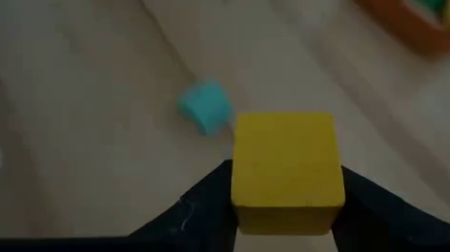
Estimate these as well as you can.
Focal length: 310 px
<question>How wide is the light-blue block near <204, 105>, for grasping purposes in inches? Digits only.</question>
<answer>1.5</answer>
